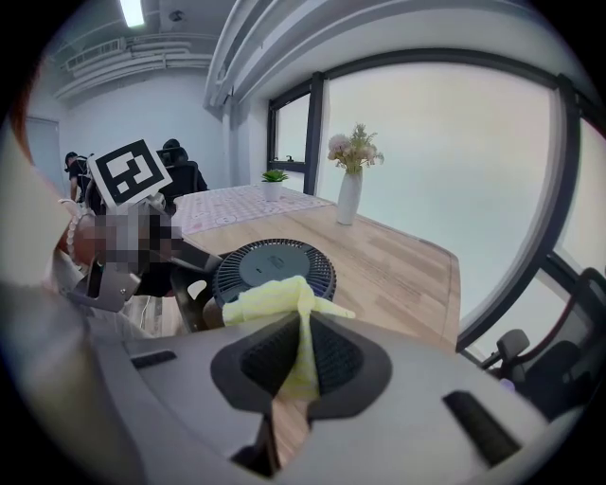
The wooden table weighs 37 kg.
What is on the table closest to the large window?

A white vase of flowers

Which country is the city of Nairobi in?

Kenya

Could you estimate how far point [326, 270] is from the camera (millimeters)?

It's roughly 164 millimeters from the lens.

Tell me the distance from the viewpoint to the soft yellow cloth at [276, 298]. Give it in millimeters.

Somewhere near 121 millimeters.

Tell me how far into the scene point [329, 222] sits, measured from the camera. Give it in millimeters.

Maybe 514 millimeters.

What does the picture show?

A gripper holds a yellow cloth near a round black object at a wooden table with plants on it, in a room with large windows.

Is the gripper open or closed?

The gripper is closed on something.

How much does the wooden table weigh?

37 kg

